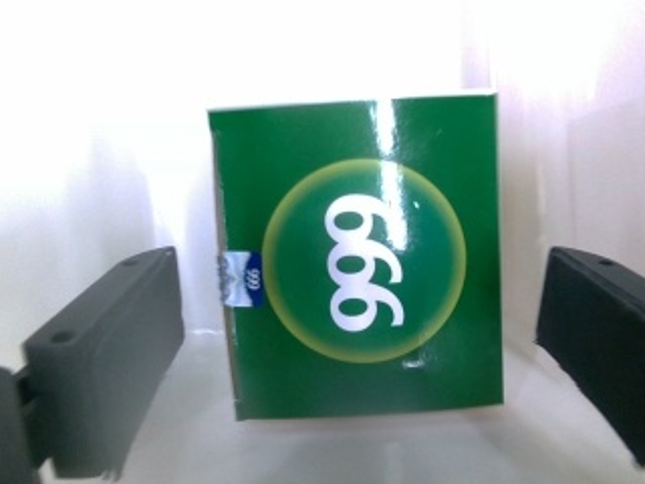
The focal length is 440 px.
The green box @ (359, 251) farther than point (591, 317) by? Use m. 0.038 m.
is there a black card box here No.
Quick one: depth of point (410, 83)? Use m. 0.240 m.
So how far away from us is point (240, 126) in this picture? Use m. 0.115 m.
